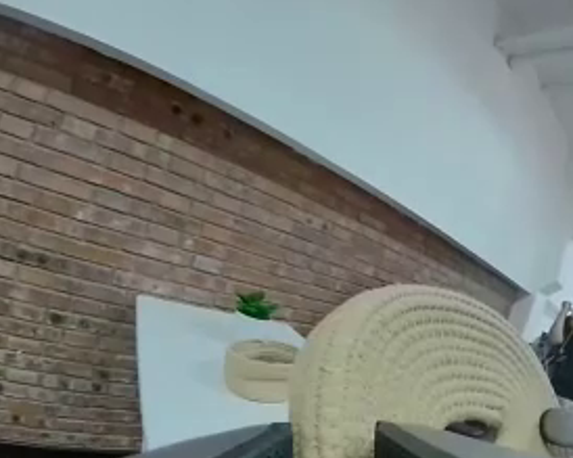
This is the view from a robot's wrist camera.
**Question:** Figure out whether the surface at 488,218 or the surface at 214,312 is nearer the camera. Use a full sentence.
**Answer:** Between the surface at 214,312 and the surface at 488,218, the lens is nearest to the surface at 214,312.

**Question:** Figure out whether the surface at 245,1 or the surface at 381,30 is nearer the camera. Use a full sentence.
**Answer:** Between the surface at 381,30 and the surface at 245,1, the lens is nearest to the surface at 245,1.

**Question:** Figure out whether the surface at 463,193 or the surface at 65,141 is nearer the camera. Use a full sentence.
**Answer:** Between the surface at 65,141 and the surface at 463,193, the lens is nearest to the surface at 65,141.

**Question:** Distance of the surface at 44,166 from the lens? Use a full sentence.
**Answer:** The surface at 44,166 is at a depth of 88.3 cm.

